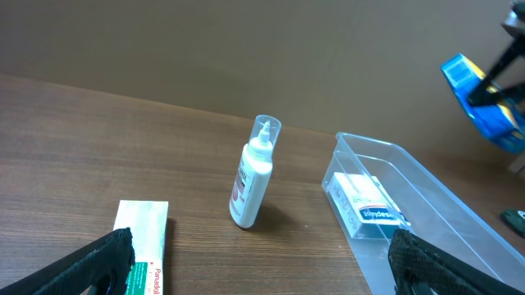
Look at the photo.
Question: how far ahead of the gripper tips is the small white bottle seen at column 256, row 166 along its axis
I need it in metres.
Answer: It's 0.179 metres.

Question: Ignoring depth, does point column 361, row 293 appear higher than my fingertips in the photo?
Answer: No.

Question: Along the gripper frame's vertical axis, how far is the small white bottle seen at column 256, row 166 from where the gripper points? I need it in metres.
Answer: Go 0.072 metres down.

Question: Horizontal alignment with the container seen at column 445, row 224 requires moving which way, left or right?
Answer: Going by the photo, right.

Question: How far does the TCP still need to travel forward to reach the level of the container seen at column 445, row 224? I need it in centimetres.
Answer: It's 20.3 centimetres.

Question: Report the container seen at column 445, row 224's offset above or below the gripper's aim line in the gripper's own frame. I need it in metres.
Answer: Shift 0.175 metres down.

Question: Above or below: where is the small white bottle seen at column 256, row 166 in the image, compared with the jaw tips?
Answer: The small white bottle seen at column 256, row 166 appears above the jaw tips in the image.

